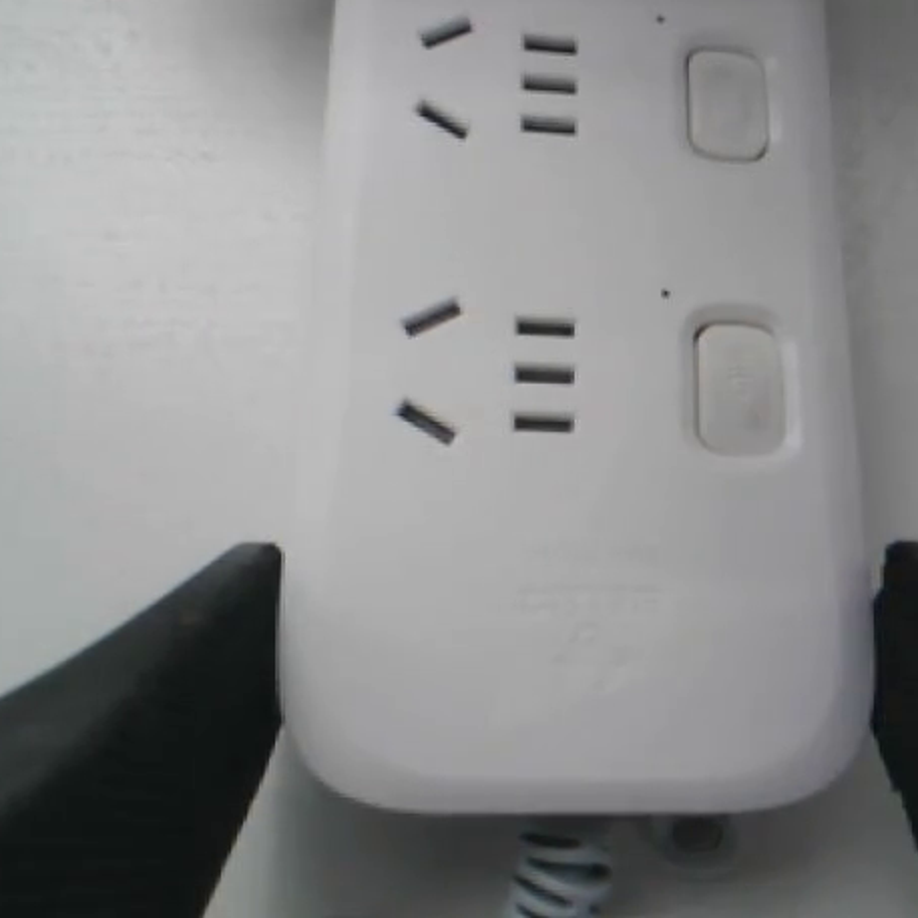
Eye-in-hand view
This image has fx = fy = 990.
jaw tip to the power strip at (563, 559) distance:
1.5 centimeters
